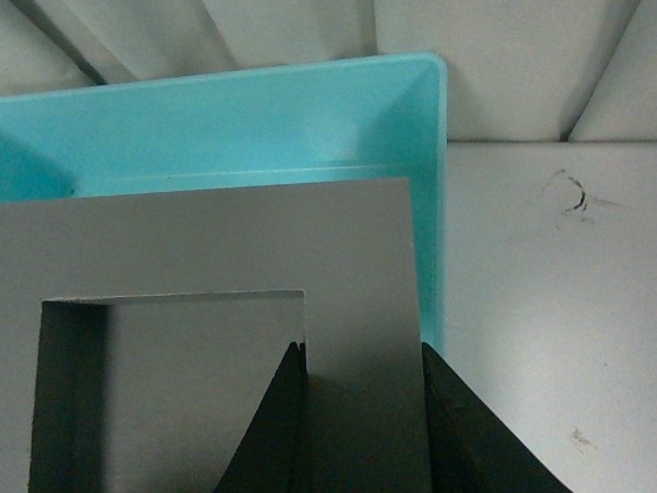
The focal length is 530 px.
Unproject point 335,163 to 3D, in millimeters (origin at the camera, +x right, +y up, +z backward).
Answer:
(5, 58, -367)

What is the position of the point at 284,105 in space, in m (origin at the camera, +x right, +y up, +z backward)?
(-0.027, 0.085, -0.312)

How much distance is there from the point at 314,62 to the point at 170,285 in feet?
0.729

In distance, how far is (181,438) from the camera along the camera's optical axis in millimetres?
103

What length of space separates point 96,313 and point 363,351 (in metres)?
0.058

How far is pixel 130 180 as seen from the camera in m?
0.409

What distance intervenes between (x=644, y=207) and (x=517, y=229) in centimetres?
7.3

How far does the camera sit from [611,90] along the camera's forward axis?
28.4 cm

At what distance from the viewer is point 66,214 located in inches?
3.82

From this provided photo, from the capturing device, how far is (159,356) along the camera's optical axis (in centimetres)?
10.6

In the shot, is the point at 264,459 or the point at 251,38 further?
the point at 251,38

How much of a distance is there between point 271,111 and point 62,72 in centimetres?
14.5

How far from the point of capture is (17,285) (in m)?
0.095

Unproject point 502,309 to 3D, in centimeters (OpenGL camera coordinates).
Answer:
(10.3, -3.8, -31.9)

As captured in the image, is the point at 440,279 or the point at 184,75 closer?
the point at 440,279

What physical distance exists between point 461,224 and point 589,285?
0.081 metres

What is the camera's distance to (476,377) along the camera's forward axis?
0.308 metres

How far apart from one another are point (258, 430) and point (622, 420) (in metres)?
0.277

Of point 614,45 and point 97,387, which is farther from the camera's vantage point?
point 614,45

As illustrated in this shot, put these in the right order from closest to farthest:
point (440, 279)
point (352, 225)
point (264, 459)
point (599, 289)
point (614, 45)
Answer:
point (264, 459), point (352, 225), point (440, 279), point (614, 45), point (599, 289)

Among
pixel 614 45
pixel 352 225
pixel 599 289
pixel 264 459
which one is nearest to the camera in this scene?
pixel 264 459

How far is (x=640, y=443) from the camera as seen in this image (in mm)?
282

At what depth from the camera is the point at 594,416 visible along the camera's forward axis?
290mm
